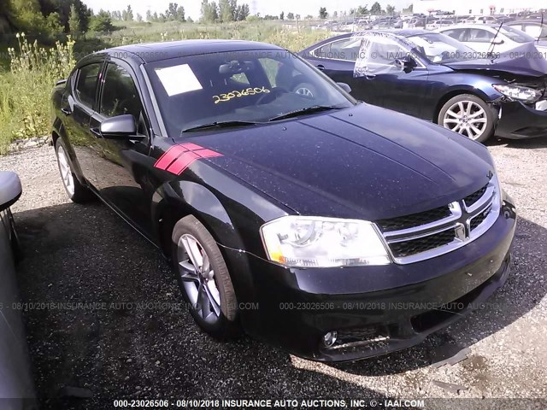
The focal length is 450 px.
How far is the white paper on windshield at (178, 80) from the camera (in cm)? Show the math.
Edges: (155, 69), (202, 88)
Real size ≈ 35.0 cm
Apparent size = √((202 - 155)² + (88 - 69)²) = 51 px
Depth = focal length · real size / apparent size = 450 · 35.0 / 51 = 308.8 cm
